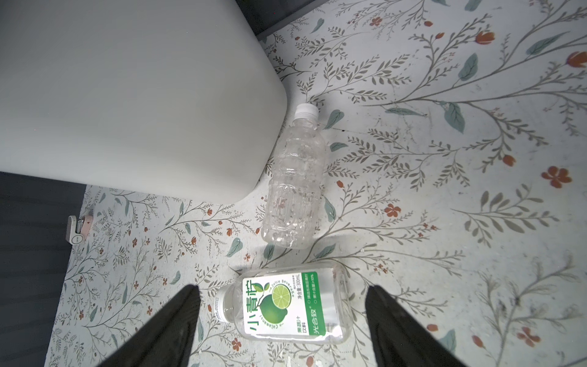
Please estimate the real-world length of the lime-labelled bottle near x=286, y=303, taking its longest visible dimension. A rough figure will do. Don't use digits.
one hundred fifty-six millimetres
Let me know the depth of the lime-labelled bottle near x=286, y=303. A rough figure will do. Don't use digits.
two hundred thirteen millimetres
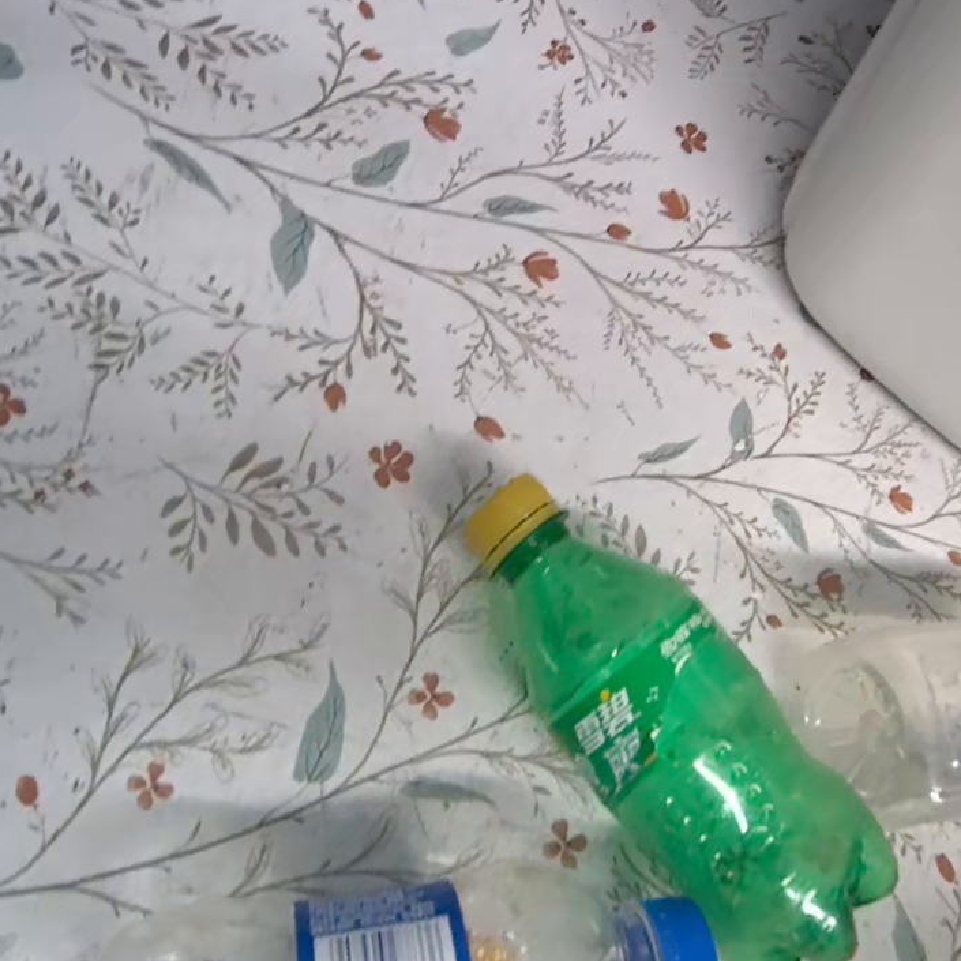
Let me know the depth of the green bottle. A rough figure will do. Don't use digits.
two hundred fifty-eight millimetres
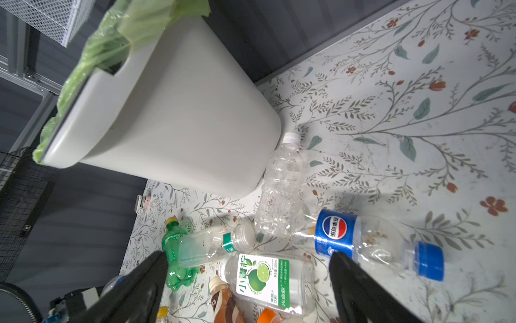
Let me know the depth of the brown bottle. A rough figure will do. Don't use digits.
three hundred thirteen millimetres
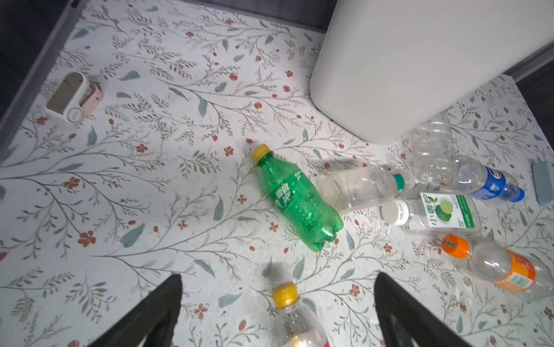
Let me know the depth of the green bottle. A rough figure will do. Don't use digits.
two hundred fifty-four millimetres
